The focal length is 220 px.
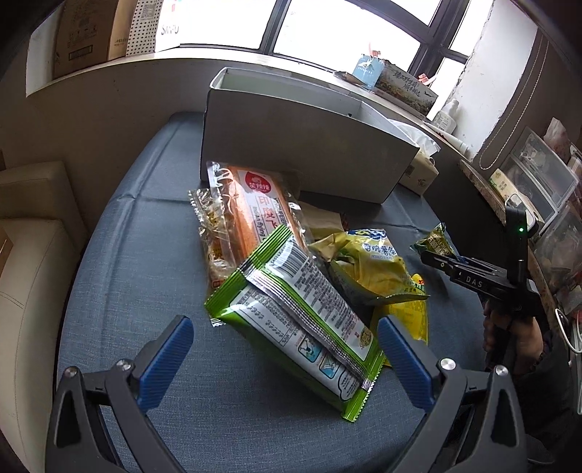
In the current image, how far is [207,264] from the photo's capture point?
0.589 ft

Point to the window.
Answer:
(349, 32)

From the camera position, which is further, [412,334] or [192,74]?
[192,74]

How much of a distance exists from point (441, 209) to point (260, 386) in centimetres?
92.1

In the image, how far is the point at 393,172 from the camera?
29.3 cm

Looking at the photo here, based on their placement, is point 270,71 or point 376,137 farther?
point 270,71

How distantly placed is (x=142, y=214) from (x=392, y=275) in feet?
0.836

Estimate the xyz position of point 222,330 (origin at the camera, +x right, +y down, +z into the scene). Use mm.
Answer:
(-51, 61, 163)

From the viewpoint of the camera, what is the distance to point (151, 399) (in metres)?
0.057

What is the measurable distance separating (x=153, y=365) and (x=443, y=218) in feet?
3.430

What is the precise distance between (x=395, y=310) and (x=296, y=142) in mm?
215

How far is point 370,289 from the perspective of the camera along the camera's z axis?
0.173 m

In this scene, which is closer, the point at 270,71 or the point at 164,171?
the point at 164,171

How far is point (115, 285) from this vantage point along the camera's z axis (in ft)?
0.495

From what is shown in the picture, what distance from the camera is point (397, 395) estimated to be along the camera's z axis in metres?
0.163

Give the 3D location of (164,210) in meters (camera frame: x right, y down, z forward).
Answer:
(-0.133, -0.046, 0.215)

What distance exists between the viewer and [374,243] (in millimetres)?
181

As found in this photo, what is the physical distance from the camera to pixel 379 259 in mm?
174
